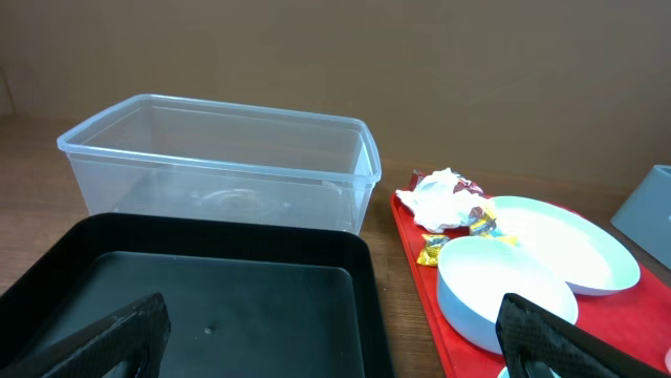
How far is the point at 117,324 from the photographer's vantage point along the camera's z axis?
0.074 m

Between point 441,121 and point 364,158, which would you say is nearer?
point 364,158

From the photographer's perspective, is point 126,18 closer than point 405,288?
No

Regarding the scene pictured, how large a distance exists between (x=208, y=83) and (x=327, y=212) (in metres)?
0.357

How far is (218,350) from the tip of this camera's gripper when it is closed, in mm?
206

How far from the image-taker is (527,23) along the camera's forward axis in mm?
522

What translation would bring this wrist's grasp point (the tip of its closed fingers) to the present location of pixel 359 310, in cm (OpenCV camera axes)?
(2.2, 7.4, 21.0)

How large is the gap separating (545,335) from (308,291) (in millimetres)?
266

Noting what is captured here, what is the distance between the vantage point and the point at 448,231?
0.430 m

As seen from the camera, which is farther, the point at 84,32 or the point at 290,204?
the point at 84,32

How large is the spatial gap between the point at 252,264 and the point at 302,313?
3.09 inches

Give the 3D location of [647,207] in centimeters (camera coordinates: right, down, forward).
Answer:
(44.1, 2.4, 47.6)

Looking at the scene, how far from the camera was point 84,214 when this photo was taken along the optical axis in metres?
0.378

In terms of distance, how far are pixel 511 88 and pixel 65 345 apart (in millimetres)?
647

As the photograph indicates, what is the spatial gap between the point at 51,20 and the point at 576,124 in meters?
0.882

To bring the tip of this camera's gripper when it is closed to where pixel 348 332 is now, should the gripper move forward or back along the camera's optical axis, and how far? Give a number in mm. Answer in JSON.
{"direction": "forward", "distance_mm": 194}

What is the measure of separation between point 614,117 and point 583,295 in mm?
400

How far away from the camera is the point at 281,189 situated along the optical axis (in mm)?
333

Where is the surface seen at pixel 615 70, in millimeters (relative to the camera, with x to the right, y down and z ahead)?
(463, -197, 556)

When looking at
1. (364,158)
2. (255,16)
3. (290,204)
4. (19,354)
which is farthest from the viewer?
(255,16)

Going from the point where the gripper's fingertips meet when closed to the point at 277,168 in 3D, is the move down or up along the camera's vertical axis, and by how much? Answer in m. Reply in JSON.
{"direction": "up", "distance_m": 0.054}

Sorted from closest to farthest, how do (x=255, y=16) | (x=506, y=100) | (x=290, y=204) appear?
(x=290, y=204)
(x=255, y=16)
(x=506, y=100)

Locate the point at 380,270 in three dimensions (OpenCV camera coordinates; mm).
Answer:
(48, 86, 366)

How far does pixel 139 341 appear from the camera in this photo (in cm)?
8.2

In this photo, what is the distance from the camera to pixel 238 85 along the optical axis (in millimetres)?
569

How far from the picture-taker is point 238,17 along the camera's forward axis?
517 mm

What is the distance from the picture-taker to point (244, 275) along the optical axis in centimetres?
32.8
